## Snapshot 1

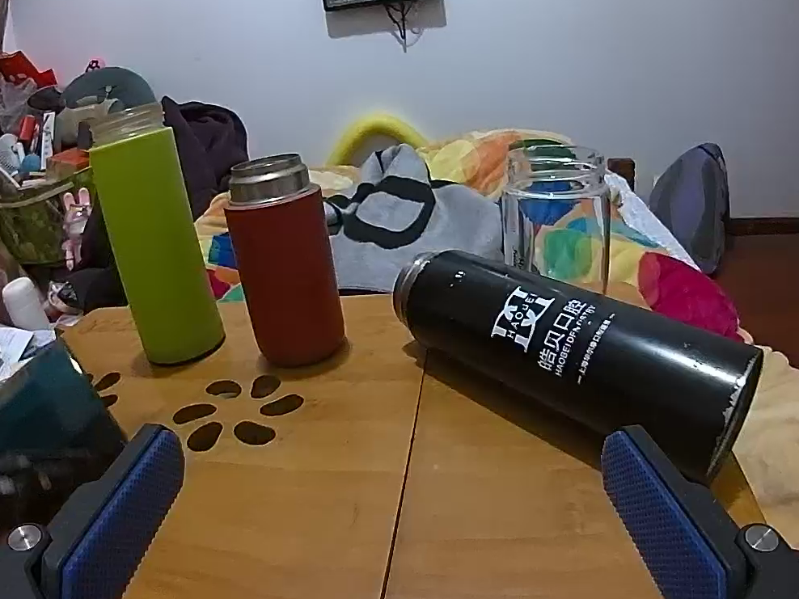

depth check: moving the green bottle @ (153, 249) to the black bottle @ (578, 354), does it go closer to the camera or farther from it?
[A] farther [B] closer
[B]
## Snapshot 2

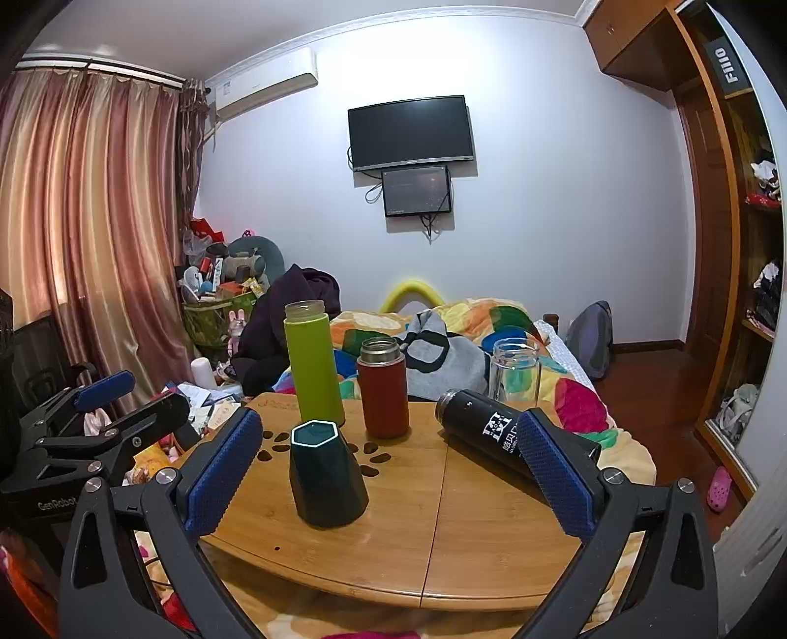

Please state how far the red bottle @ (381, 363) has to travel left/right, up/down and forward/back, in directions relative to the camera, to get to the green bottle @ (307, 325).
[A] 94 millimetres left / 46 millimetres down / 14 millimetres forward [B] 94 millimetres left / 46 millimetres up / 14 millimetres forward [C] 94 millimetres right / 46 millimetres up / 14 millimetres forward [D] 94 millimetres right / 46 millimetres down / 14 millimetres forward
[B]
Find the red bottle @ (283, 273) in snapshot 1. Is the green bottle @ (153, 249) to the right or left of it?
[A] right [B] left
[B]
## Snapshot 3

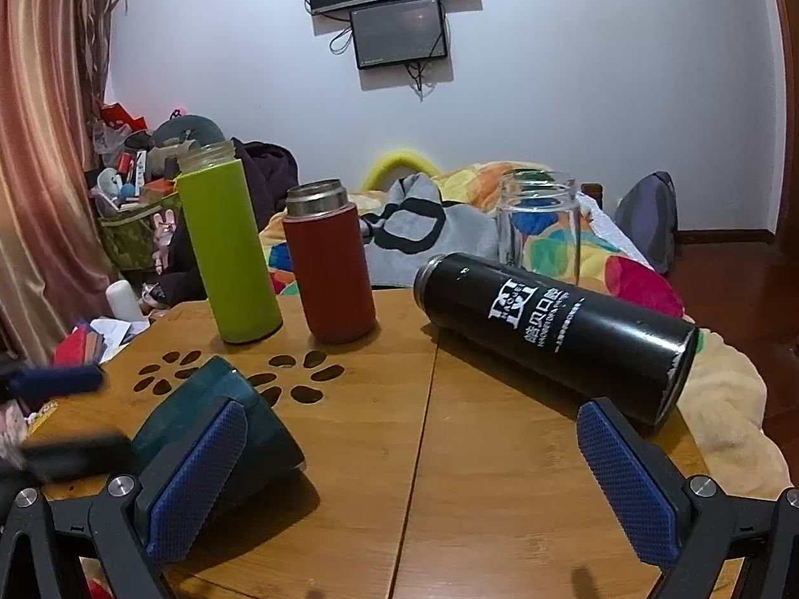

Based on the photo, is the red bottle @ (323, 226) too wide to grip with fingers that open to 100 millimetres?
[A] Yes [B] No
[B]
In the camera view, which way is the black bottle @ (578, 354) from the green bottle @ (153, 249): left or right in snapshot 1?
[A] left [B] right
[B]
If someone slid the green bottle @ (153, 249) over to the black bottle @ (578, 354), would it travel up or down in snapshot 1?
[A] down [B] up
[A]
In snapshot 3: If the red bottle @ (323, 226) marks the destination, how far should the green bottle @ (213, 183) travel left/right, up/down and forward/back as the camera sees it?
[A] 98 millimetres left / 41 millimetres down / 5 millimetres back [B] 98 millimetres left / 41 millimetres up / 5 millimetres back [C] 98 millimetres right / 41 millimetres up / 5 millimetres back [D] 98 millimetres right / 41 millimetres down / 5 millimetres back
[D]
